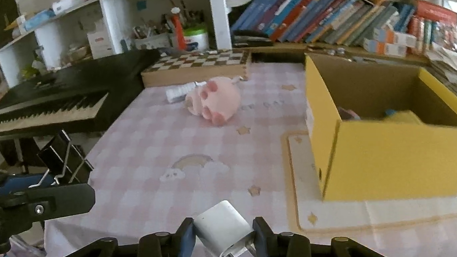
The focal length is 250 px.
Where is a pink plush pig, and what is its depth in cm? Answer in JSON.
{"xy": [215, 100], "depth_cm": 42.0}
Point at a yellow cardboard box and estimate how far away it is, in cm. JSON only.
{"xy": [367, 159], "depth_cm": 23.6}
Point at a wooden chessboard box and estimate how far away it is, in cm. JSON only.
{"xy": [191, 67], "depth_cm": 58.7}
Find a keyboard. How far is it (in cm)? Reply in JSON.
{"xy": [83, 97], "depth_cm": 63.0}
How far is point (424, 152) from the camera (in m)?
0.216
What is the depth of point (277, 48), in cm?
67.4
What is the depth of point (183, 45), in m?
0.705
